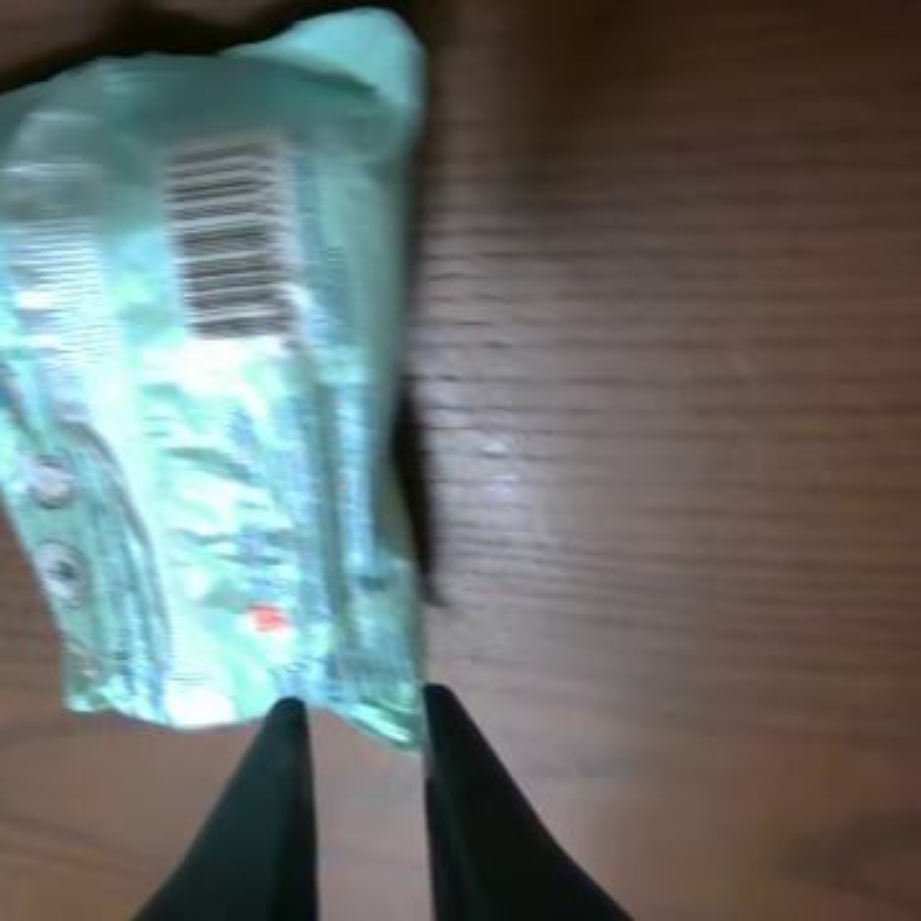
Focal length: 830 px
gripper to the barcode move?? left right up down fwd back 1 cm left, then 6 cm up, then 3 cm forward.
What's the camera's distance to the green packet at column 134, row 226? ~10 cm.
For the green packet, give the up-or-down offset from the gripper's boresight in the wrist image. 5 cm up.
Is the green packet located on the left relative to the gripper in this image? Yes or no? Yes.
